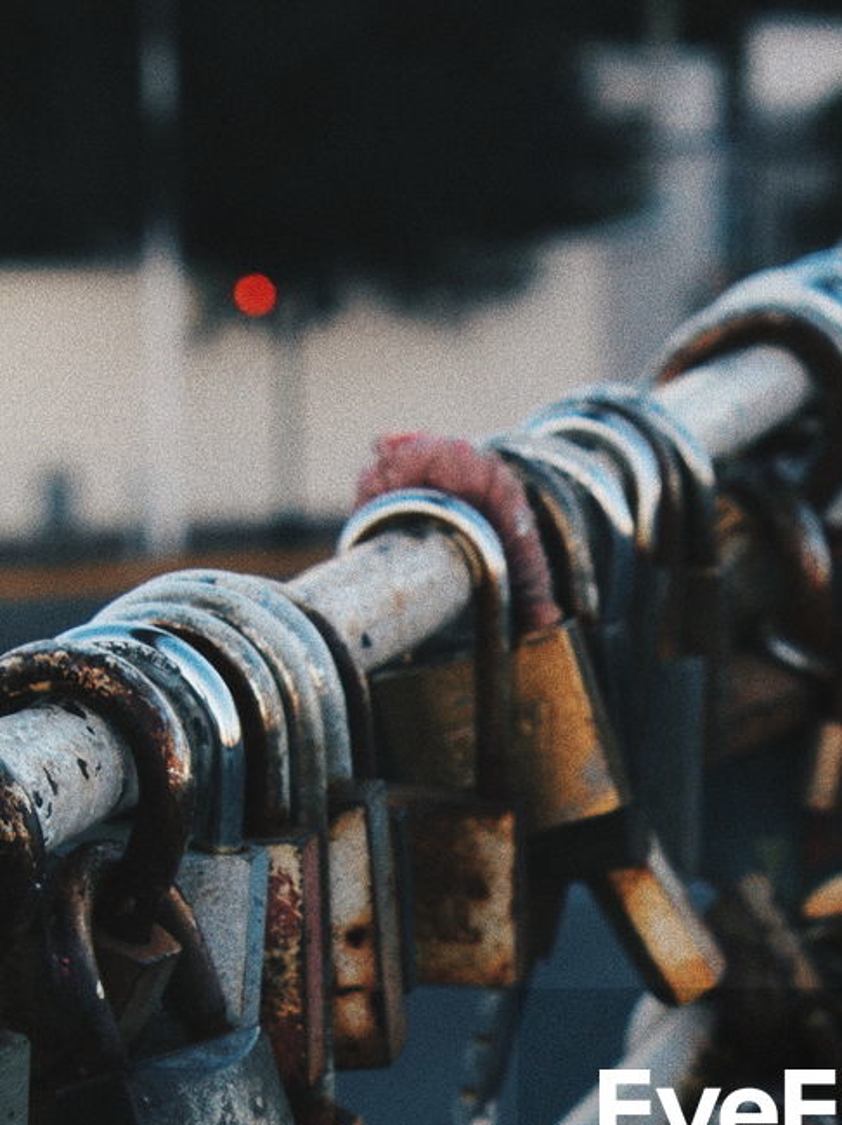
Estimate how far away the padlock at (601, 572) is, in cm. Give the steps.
Edge pixels: (629, 387), (643, 855)
True span ≈ 11.0 cm
Apparent span = √((643 - 629)² + (855 - 387)²) = 468 px
Focal length ≈ 4770 px
Depth = focal length × true span / apparent span = 4770 × 11.0 / 468 = 112.1 cm
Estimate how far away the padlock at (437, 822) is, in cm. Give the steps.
Edge pixels: (415, 490), (492, 990)
True span ≈ 10.9 cm
Apparent span = √((492 - 415)² + (990 - 490)²) = 506 px
Depth = focal length × true span / apparent span = 4770 × 10.9 / 506 = 102.8 cm
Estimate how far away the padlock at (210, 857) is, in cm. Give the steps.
Edge pixels: (89, 623), (261, 1021)
True span ≈ 8.2 cm
Apparent span = √((261 - 89)² + (1021 - 623)²) = 434 px
Depth = focal length × true span / apparent span = 4770 × 8.2 / 434 = 90.1 cm
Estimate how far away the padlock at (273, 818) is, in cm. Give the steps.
Edge pixels: (135, 591), (329, 1085)
True span ≈ 10.4 cm
Apparent span = √((329 - 135)² + (1085 - 591)²) = 531 px
Depth = focal length × true span / apparent span = 4770 × 10.4 / 531 = 93.4 cm
